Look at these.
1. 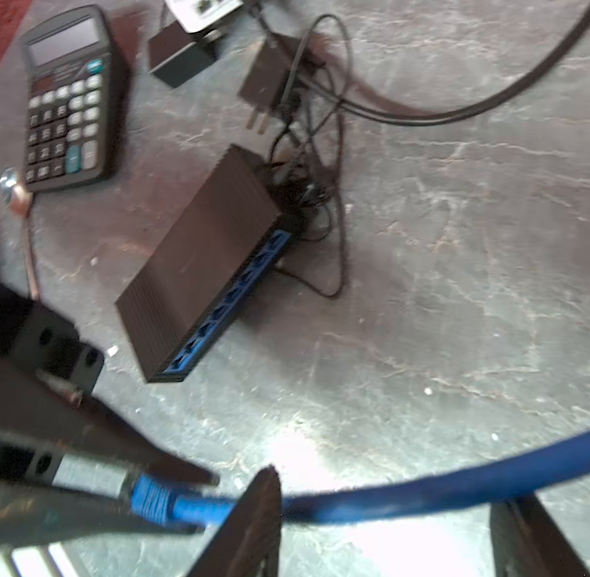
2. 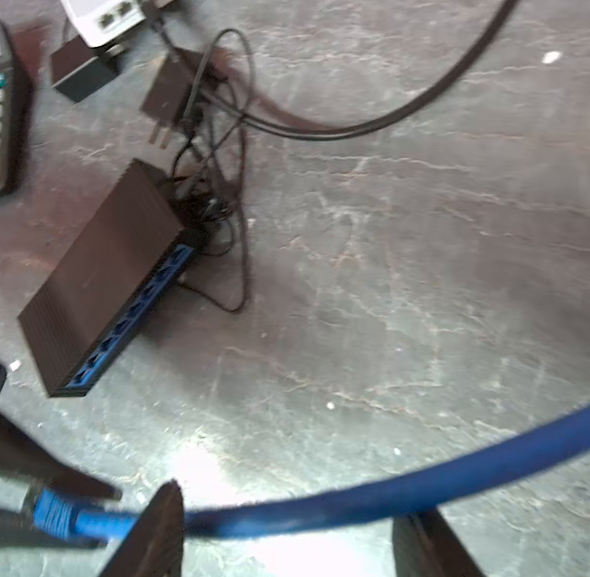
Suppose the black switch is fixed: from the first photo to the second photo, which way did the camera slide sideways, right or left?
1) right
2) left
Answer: 1)
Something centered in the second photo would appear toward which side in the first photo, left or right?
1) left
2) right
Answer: 2)
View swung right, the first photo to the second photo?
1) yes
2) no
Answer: 1)
